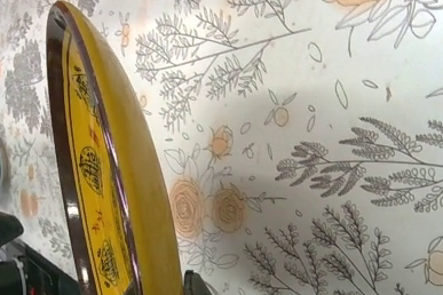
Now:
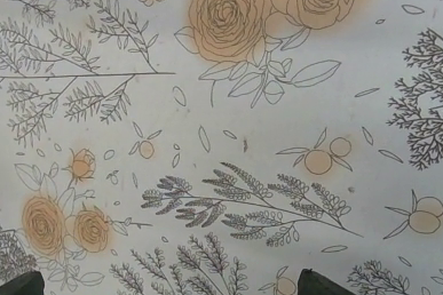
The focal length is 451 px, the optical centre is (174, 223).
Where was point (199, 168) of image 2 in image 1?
[336, 128]
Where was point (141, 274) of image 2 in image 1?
[274, 254]
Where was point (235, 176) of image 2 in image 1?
[376, 132]
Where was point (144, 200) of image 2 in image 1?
[278, 172]
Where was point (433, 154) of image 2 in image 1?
out of view
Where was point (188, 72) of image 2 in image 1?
[324, 24]
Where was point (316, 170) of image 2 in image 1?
out of view
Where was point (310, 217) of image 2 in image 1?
out of view
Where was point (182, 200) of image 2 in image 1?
[317, 167]
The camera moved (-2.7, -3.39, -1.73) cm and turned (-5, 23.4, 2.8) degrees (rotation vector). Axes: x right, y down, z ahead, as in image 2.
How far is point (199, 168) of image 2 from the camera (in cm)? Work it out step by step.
In image 1: (336, 128)
Lens distortion: small
Without the rotation = (336, 128) rotated by (5, -23.4, -2.8) degrees = (141, 89)
Shift in y = 89 - 168 = -79 px
Pixels from centre = 89 - 223 = -134 px
Depth = (focal length * move down - pixels from centre * move ahead) / shift = (451 * (-3.39) - (-134) * (-1.73)) / (-79) = (-1528.89 - 231.82) / (-79) = -1760.71 / (-79) = 22.3 cm
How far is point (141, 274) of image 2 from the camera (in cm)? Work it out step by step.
In image 1: (274, 254)
Lens distortion: small
Without the rotation = (274, 254) rotated by (5, -23.4, -2.8) degrees = (88, 214)
Shift in y = 214 - 274 = -60 px
Pixels from centre = 214 - 223 = -9 px
Depth = (focal length * move down - pixels from centre * move ahead) / shift = (451 * (-3.39) - (-9) * (-1.73)) / (-60) = (-1528.89 - 15.57) / (-60) = -1544.46 / (-60) = 25.7 cm
